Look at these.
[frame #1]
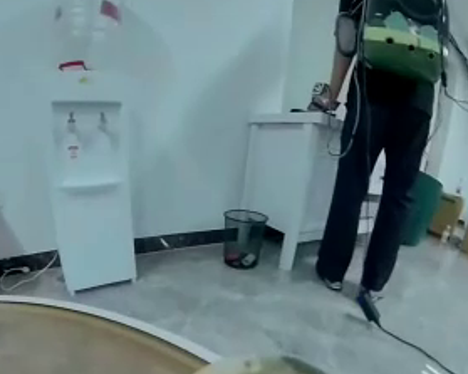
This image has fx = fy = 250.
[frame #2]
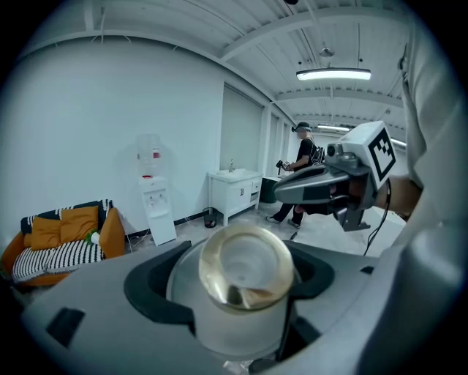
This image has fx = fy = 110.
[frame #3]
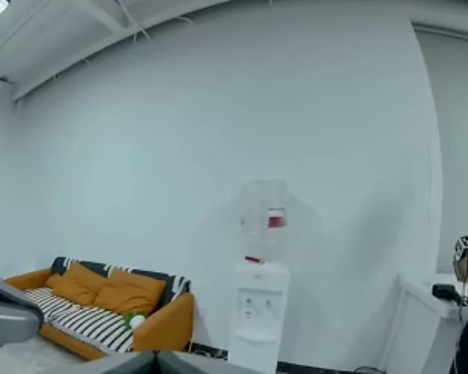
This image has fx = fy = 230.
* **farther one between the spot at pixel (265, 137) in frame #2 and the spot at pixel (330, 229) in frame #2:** spot at pixel (265, 137) in frame #2
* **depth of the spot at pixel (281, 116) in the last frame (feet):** 6
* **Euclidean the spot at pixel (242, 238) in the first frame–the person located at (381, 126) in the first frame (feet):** 3
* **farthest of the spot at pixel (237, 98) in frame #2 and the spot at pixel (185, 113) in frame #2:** spot at pixel (237, 98) in frame #2
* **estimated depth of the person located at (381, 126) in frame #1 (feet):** 3
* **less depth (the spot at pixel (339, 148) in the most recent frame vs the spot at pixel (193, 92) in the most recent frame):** spot at pixel (339, 148) in the most recent frame
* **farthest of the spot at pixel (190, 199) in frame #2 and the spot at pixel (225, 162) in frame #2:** spot at pixel (225, 162) in frame #2
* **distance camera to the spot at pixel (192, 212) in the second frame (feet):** 6
